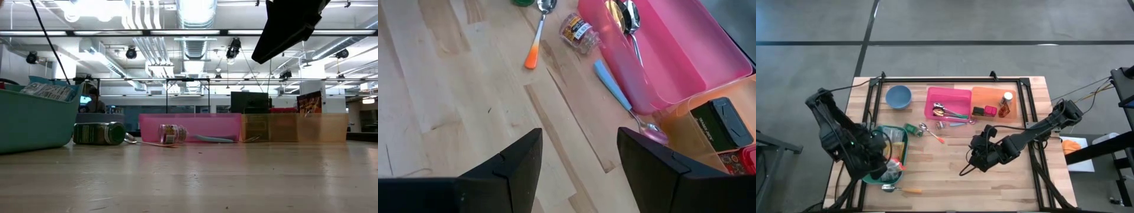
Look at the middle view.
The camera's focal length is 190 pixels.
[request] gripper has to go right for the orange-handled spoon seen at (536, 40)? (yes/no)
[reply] no
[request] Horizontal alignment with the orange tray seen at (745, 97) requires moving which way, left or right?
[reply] right
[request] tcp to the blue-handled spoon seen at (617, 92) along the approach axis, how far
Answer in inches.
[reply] 7 inches
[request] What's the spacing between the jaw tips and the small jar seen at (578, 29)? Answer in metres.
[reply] 0.22 metres
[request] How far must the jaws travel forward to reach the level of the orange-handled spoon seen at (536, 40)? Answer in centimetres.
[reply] 22 centimetres
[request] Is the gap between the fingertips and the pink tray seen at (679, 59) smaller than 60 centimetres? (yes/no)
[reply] yes
